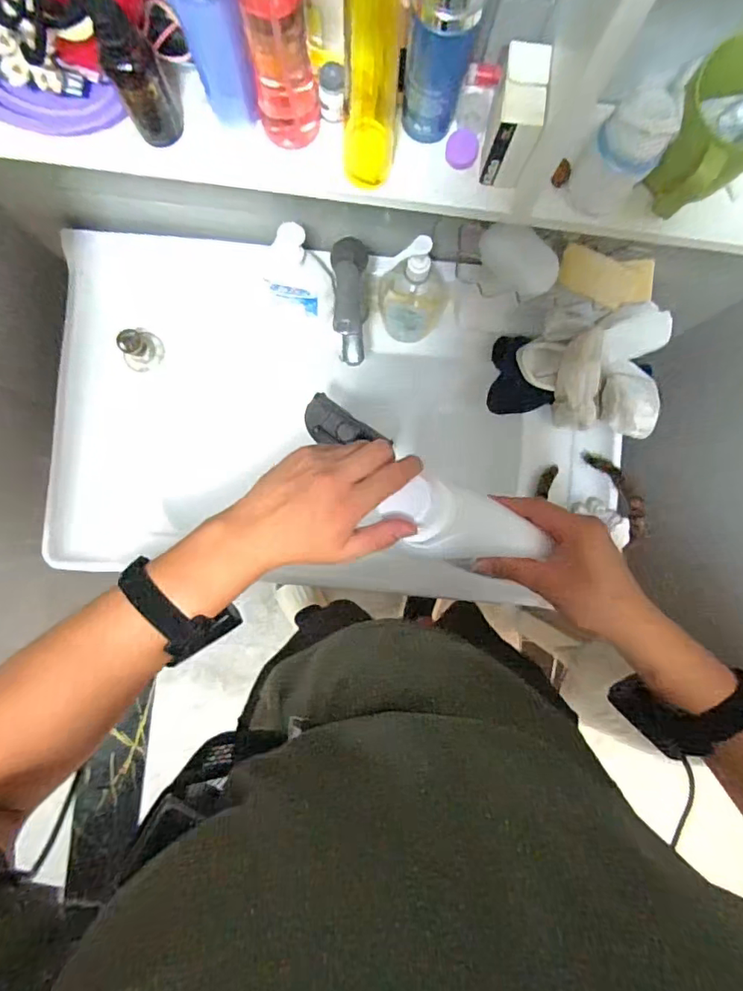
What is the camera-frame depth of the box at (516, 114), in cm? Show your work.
Edge pixels: (531, 42), (501, 187)
Actual span across the line of sight ≈ 10.9 cm
Span in pixels = √((531 − 501)² + (187 − 42)²) = 148 px
Focal length ≈ 510 px
Distance = focal length × actual span ÷ span in pixels = 510 × 10.9 ÷ 148 = 37.6 cm
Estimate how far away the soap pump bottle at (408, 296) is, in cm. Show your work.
Edge pixels: (419, 235), (418, 342)
Actual span across the line of sight ≈ 14.0 cm
Span in pixels = √((419 − 418)² + (342 − 235)²) = 107 px
Distance = focal length × actual span ÷ span in pixels = 510 × 14.0 ÷ 107 = 66.7 cm
